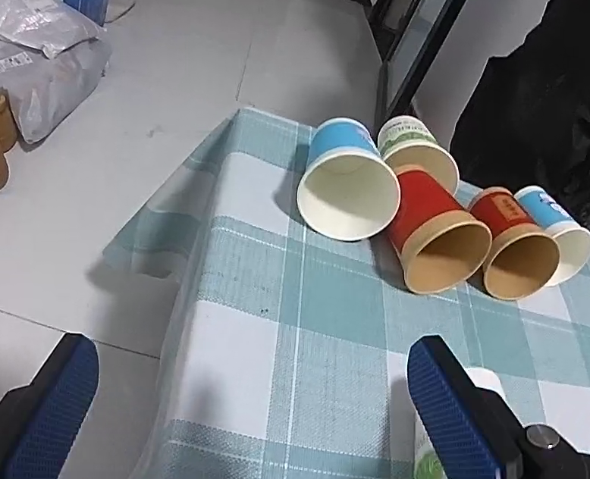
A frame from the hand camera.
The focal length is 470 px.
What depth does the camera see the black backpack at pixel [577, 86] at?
52.6 cm.

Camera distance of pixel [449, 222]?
29.6 cm.

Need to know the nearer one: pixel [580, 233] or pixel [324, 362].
Pixel [324, 362].

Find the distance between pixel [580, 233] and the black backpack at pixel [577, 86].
27.8 cm.

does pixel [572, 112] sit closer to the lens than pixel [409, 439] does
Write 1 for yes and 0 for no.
0

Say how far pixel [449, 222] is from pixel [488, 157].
44.4 cm.

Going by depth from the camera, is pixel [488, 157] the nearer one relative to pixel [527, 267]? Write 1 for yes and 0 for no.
0

